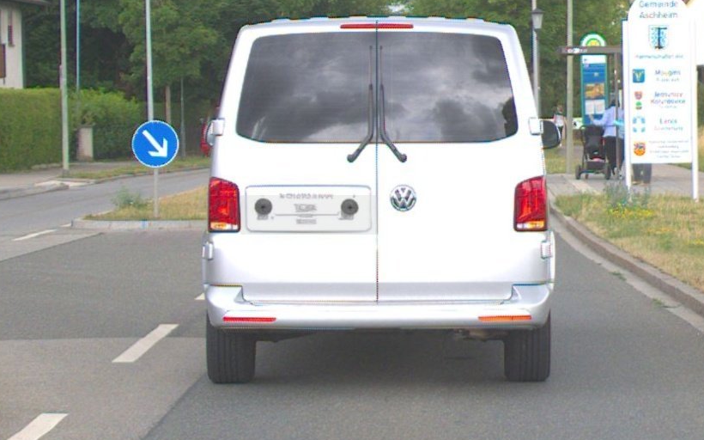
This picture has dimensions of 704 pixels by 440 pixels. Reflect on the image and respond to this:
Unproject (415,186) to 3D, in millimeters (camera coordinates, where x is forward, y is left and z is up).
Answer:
(14849, -319, 166)

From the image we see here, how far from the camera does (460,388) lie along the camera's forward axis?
15.8m

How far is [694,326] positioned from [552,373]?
4869mm

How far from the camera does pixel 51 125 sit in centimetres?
7675

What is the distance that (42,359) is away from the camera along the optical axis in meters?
17.7

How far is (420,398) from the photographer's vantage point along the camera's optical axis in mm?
15301

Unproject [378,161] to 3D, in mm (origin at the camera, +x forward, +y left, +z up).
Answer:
(14831, -132, 291)

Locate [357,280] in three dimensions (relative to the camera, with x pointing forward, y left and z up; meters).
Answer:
(14.87, -0.03, -0.30)

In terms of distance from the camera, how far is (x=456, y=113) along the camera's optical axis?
48.7ft

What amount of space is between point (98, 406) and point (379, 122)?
2005 millimetres

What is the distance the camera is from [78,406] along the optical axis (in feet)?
48.9

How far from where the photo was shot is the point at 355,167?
14919mm

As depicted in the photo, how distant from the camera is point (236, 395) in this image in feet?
50.9

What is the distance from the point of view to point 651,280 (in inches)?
1008
